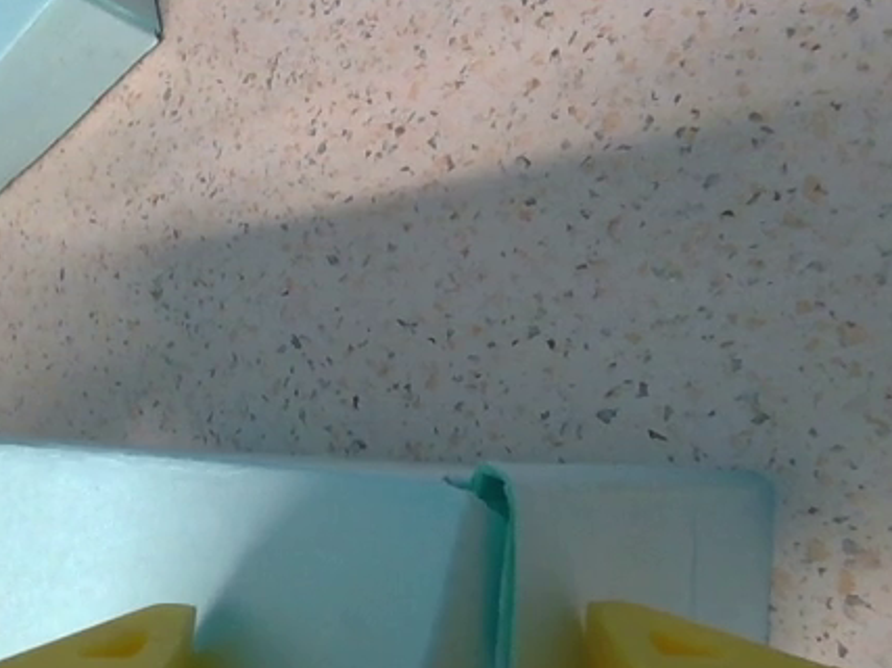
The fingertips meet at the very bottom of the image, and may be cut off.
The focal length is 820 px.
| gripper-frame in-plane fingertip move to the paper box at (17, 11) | 5.2in left, 2.0in up. |
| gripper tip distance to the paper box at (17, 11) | 11.0in. |
